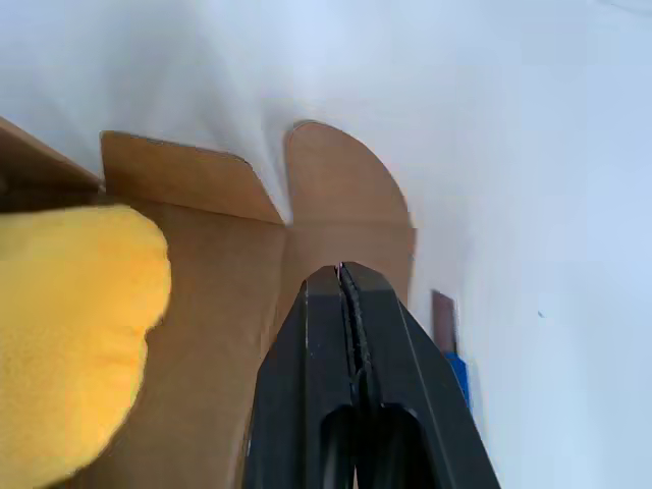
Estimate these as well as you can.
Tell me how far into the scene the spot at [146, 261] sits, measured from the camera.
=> 13.9 centimetres
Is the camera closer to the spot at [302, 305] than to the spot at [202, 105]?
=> Yes
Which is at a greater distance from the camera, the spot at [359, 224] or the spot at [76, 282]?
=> The spot at [359, 224]
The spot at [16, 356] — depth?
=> 11.5 centimetres
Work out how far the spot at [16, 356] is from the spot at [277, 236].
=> 9.5 centimetres
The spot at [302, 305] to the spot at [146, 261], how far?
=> 8.7 centimetres
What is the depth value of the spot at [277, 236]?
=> 16.8 centimetres
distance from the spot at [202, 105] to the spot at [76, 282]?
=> 11.7 centimetres
